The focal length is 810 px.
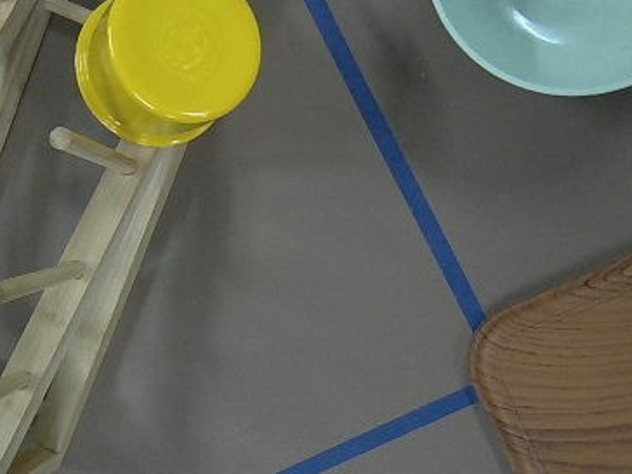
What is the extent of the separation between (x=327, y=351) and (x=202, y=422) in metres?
0.085

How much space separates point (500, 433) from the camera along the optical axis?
42.3 cm

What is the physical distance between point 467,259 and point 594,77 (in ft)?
0.367

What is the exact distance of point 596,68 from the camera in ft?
1.269

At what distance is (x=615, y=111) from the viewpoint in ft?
1.360

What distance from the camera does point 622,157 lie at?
1.361ft

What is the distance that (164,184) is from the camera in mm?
443

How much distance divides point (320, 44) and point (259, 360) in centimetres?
17.7

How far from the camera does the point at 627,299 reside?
1.336ft

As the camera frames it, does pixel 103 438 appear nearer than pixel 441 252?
No

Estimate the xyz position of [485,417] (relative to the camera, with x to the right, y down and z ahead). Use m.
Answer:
(0.091, 0.097, 0.432)

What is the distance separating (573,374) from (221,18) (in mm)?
247

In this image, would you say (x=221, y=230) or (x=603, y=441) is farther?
(x=221, y=230)

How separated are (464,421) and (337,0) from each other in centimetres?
23.6

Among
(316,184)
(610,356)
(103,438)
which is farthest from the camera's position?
(103,438)

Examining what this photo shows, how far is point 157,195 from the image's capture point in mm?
439

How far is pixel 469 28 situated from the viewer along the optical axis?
15.12 inches

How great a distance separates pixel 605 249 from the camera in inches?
16.47

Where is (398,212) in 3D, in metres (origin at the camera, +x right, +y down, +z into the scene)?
(0.044, -0.013, 0.436)

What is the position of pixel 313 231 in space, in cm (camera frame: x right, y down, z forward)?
(-0.1, -0.3, 44.4)

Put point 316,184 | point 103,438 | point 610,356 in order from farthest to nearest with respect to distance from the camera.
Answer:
point 103,438 > point 316,184 > point 610,356

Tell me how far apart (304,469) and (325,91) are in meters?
0.210

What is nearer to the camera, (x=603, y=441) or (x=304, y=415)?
(x=603, y=441)
